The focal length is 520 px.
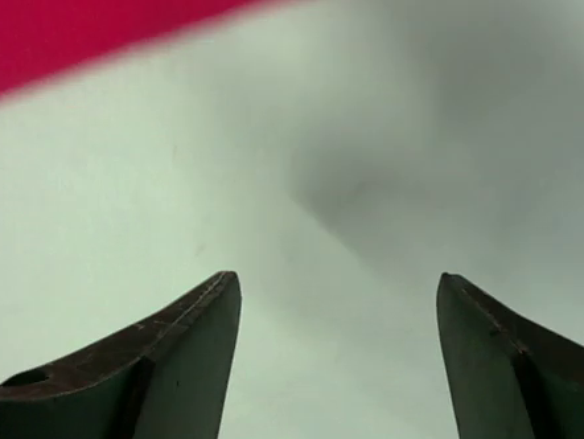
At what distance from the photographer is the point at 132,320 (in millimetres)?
238

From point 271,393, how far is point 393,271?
100mm

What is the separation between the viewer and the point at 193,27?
0.500 feet

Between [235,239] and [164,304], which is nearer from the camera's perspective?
[235,239]

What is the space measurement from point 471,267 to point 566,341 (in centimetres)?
10.8

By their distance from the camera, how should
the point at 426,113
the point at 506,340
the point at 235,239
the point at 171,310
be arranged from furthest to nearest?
1. the point at 235,239
2. the point at 426,113
3. the point at 171,310
4. the point at 506,340

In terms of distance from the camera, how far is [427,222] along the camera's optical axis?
185mm

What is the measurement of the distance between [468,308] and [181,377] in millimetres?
61

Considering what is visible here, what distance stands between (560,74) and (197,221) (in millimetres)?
133

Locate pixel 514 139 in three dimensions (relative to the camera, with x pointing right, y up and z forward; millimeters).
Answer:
(71, 26, 160)

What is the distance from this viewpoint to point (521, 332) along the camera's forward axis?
9.3 cm

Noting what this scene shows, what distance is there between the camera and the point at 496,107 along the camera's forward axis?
15.5 cm

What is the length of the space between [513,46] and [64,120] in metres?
0.145

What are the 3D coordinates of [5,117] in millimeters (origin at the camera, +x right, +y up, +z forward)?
(-96, 34, 182)

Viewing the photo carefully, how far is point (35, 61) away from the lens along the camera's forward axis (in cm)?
16.5

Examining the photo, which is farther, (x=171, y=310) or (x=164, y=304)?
(x=164, y=304)

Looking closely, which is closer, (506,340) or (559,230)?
(506,340)

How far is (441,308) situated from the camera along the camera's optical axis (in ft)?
0.463

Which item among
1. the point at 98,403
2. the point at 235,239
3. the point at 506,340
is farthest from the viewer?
the point at 235,239

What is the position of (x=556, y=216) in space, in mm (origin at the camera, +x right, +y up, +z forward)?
(93, 1, 176)

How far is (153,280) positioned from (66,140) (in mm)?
67

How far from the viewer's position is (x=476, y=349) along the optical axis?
0.343 ft

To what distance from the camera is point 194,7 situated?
0.485 ft
